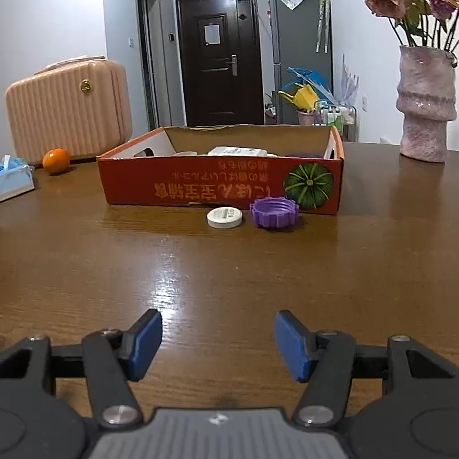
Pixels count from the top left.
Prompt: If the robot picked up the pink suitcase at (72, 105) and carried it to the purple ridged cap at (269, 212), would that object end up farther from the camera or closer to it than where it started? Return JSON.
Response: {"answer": "closer"}

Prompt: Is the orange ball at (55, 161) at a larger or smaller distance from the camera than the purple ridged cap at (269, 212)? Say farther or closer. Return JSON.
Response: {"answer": "farther"}

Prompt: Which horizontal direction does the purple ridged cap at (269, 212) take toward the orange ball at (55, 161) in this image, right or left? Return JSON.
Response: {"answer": "left"}

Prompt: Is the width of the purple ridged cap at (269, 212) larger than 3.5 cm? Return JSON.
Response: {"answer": true}

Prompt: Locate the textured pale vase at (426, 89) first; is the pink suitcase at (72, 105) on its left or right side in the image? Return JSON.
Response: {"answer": "left"}

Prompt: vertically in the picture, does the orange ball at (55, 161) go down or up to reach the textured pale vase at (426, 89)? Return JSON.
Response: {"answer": "up"}

